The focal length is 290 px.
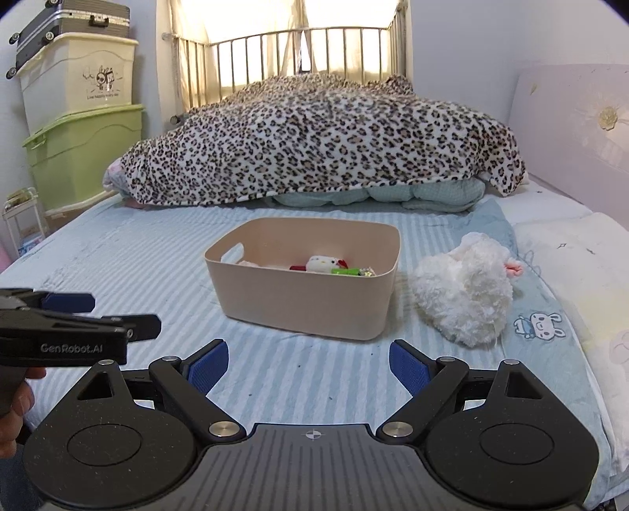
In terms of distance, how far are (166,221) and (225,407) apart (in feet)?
2.453

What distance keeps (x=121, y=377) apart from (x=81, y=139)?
149.6cm

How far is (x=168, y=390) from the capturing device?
70 millimetres

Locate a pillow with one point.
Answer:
[569, 251]

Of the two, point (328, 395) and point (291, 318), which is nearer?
point (328, 395)

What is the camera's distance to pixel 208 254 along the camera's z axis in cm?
45.4

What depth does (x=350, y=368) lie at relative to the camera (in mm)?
379

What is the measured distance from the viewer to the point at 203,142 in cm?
89.9

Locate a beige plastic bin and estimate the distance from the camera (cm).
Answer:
(307, 302), 39.5 cm

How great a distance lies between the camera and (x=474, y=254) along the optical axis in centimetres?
36.1

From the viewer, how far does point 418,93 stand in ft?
3.930

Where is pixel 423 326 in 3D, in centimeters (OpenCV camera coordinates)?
(17.1, 7.9, 43.1)

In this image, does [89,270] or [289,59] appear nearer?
[89,270]

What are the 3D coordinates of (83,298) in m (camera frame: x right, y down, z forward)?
(-0.206, 0.020, 0.203)

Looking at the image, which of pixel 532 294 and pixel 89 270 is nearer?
pixel 532 294

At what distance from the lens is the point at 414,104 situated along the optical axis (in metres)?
0.739

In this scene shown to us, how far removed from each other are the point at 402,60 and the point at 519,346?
64.16 inches

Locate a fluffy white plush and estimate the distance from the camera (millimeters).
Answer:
(464, 295), 373 millimeters

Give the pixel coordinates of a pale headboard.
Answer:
[581,130]

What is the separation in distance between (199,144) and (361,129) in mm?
557

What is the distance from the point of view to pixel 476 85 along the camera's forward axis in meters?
1.093
